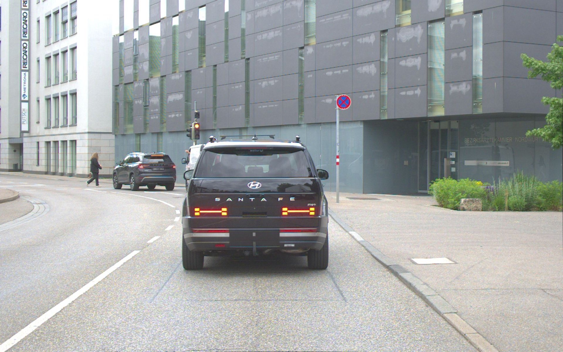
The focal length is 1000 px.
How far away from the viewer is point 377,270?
43.9 feet

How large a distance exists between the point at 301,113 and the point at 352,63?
472 cm

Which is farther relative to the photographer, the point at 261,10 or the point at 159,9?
the point at 159,9

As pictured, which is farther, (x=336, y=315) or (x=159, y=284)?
(x=159, y=284)

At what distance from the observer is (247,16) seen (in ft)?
157

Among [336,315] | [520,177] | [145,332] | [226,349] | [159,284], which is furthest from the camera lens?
[520,177]

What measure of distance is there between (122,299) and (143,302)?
29 centimetres

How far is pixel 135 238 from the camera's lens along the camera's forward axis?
18.4 metres

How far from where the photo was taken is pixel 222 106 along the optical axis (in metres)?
51.1

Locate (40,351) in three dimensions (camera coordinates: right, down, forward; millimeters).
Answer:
(-1853, 1375, 7783)

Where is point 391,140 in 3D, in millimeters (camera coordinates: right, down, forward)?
(4245, -1229, 38329)

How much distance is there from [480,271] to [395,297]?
2251 millimetres

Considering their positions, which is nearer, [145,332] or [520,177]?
[145,332]

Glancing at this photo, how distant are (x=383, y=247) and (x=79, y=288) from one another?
632cm

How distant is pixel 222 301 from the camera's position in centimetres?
1040

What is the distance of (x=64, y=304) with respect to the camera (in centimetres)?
1022

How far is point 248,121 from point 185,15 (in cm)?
1124

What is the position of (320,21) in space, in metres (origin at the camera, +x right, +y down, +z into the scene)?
(1.69, -6.25, 41.91)

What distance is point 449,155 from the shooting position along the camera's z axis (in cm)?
3793

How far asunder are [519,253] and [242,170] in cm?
447

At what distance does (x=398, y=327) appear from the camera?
8.82 meters

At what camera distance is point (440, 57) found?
33711 millimetres

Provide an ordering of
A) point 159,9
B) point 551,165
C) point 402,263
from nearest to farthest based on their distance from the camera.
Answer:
point 402,263 < point 551,165 < point 159,9
